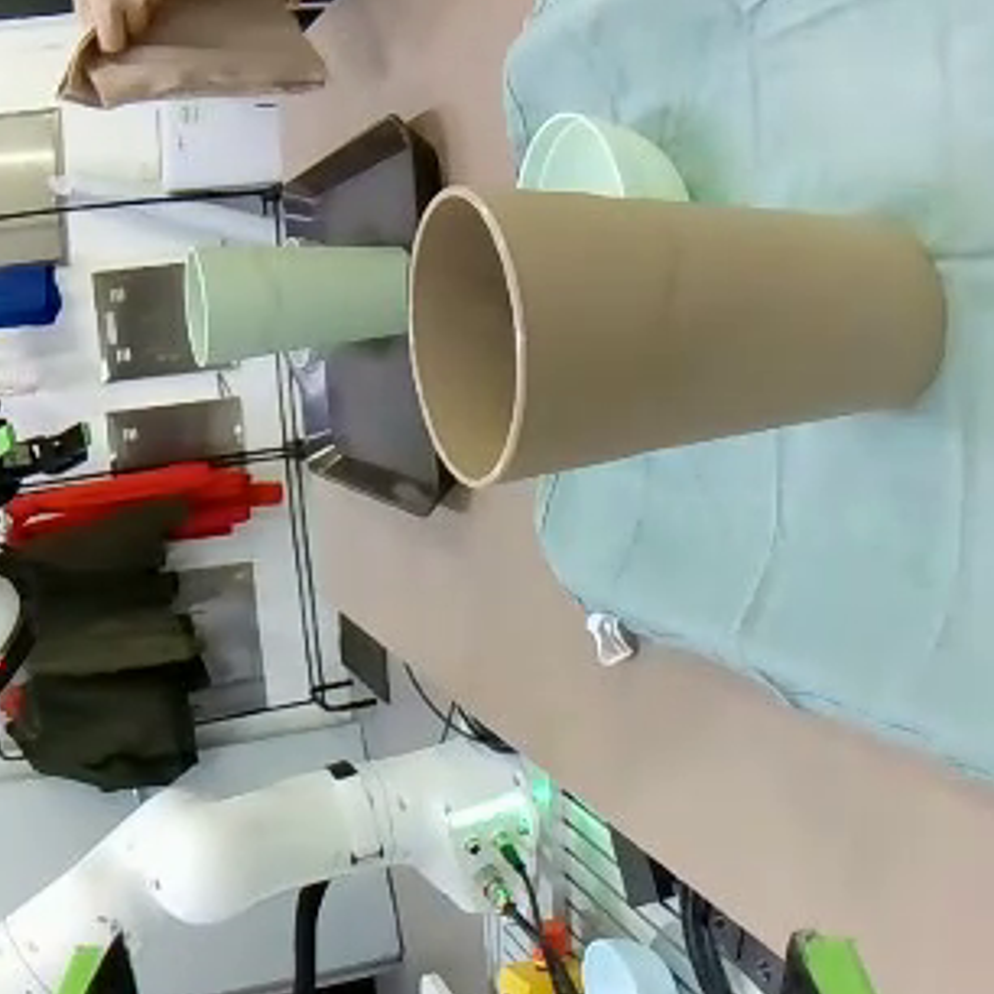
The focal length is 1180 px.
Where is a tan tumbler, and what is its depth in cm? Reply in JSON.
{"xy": [592, 329], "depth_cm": 29.8}
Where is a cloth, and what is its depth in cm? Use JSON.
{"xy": [865, 21], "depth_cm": 34.4}
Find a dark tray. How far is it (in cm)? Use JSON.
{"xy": [368, 196], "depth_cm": 88.2}
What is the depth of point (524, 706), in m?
0.775
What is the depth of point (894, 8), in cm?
32.9
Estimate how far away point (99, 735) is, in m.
4.312
